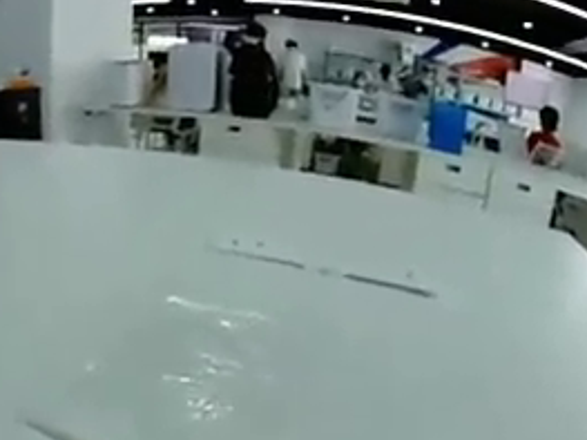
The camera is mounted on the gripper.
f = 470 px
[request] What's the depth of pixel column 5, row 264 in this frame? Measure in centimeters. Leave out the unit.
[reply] 47.7
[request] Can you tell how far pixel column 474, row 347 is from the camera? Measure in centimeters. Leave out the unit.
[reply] 47.4
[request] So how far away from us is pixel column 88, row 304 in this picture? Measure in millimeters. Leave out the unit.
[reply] 426
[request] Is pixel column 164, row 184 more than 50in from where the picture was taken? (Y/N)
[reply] N.
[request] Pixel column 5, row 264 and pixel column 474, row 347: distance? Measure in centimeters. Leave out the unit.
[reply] 54.0
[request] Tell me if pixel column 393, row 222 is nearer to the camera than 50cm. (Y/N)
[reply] N.
